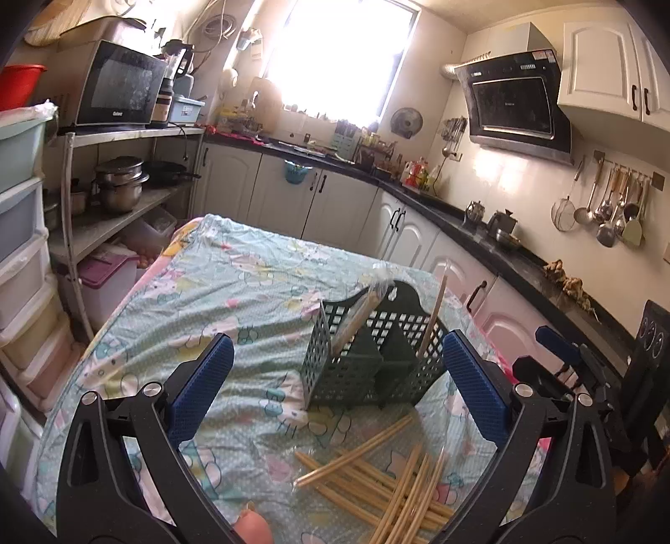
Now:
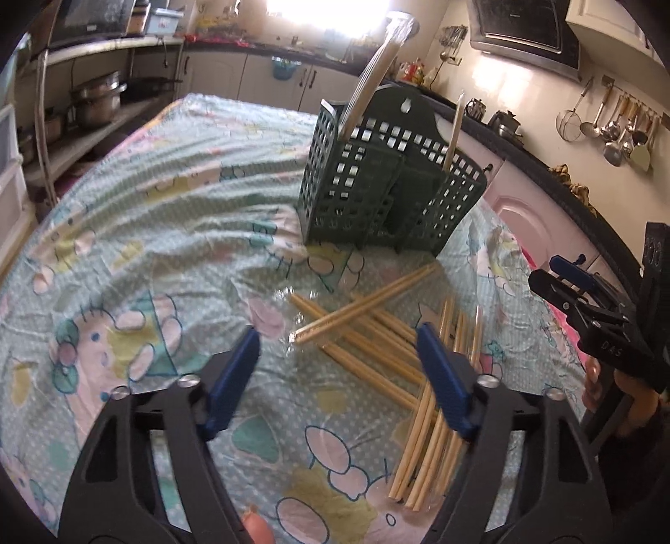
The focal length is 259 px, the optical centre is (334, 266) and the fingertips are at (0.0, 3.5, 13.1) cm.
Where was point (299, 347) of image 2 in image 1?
[299, 488]
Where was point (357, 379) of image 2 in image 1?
[338, 507]
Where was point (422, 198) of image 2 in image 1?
[400, 376]
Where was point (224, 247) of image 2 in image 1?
[246, 414]
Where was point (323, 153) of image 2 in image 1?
[319, 359]
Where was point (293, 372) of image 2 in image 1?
[295, 501]
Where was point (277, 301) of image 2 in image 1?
[285, 456]
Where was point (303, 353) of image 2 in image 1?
[302, 491]
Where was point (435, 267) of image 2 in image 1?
[412, 417]
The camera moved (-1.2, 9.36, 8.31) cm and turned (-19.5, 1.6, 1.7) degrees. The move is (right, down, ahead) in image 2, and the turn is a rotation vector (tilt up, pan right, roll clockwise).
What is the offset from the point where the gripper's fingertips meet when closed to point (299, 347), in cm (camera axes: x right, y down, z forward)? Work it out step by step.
Match in image 1: (299, 488)
Lens distortion: too large to triangulate
Depth ≈ 16.6 cm
Right of the camera ≈ -2.3 cm
Down from the camera ≈ 5.4 cm
Offset = (right, down, depth) − fingertips = (-2.3, 5.4, 16.6) − (0.0, 3.5, 13.1) = (-2.3, 1.9, 3.5) cm
If I closed now, would that point be between the fingertips? no
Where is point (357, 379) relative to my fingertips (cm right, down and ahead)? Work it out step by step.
Match in image 1: (338, 507)
Lens distortion: too large to triangulate
Depth ≈ 16.2 cm
Right of the camera ≈ 1.6 cm
Down from the camera ≈ 7.6 cm
Offset = (right, down, depth) − fingertips = (1.6, 7.6, 16.2) − (0.0, 3.5, 13.1) = (1.6, 4.1, 3.1) cm
If I closed now, would that point be between the fingertips? no
